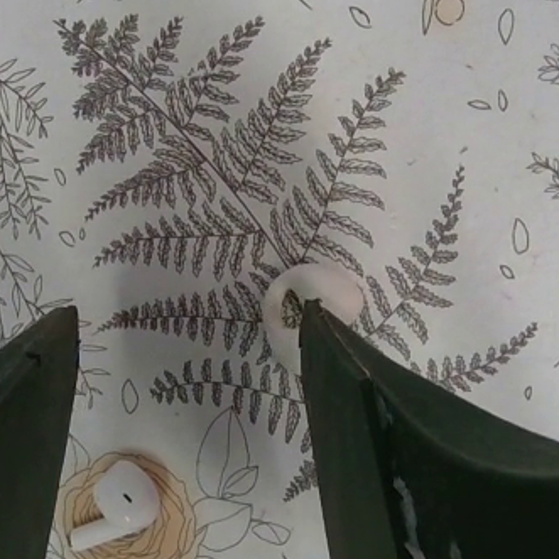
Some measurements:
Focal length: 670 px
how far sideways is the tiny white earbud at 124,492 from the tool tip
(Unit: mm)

Left by 17 mm

